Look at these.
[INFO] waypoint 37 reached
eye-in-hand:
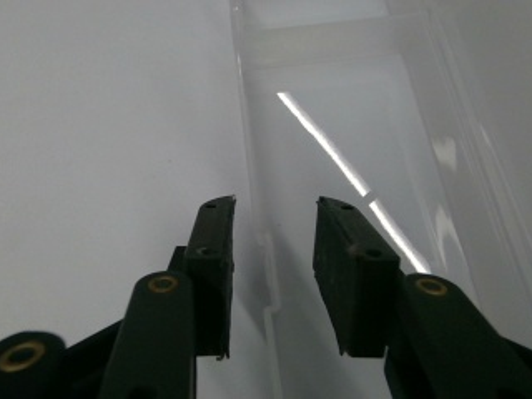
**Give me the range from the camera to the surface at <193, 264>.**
2.8 in

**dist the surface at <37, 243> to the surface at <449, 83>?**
6.7 in

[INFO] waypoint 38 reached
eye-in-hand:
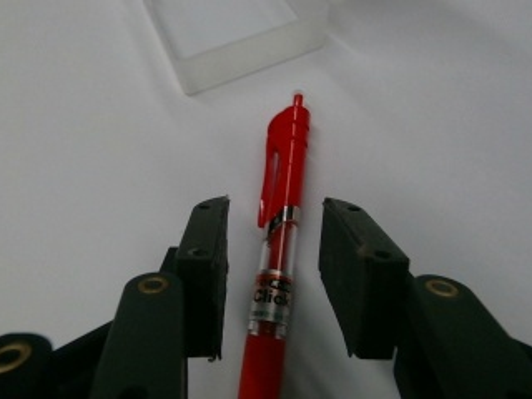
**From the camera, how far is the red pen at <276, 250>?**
4.0 in

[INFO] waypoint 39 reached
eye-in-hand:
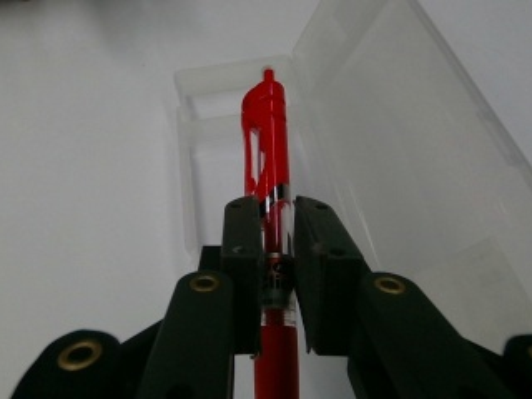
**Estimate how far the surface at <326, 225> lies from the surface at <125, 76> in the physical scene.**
8.4 in

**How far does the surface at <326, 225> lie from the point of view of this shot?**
3.4 in

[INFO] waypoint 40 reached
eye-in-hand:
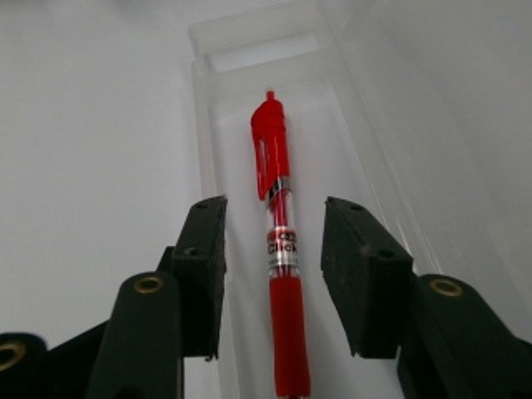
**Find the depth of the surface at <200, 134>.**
7.2 in

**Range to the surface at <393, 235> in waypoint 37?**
5.1 in

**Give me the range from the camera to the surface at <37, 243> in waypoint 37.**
4.9 in

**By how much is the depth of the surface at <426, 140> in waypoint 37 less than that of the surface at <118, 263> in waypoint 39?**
1.4 in

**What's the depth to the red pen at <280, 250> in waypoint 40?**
5.5 in

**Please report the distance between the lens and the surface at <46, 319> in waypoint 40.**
5.7 in

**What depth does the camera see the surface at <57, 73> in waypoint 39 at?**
9.8 in

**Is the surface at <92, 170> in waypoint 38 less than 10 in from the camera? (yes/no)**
Yes

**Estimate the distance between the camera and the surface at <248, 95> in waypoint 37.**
5.8 in

